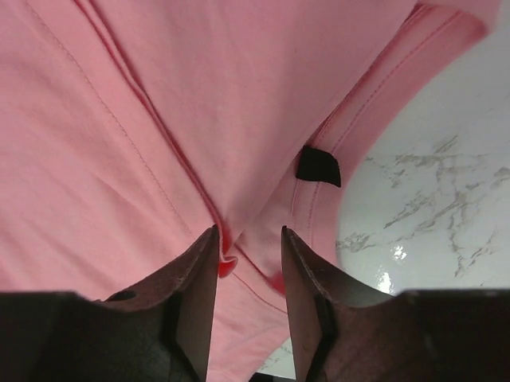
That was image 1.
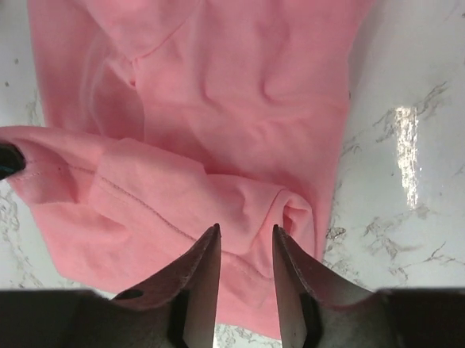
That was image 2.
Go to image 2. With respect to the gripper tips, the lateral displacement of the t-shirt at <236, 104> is 0.5 cm left.
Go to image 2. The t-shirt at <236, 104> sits 17.1 cm from the camera.
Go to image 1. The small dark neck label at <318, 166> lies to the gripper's right.
